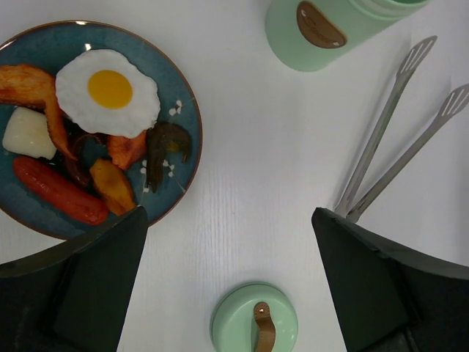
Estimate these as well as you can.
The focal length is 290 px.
Would the dark blue plate seen at x=49, y=45 need to be nudged right or left to be horizontally centred in the image?
A) left
B) right
-> B
State whether the food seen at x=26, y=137 appears to the left or right of the gripper in the photo.
A) left
B) right
-> A
With respect to the image's vertical axis, is the food displaced down or up from the dark blue plate seen at x=49, y=45?
A) up
B) down
-> B
Should the red sausage go down or up in the frame in order to reach the dark blue plate seen at x=49, y=45?
A) down
B) up
-> B
Is the gripper currently left of the red sausage?
A) Yes
B) No
-> B
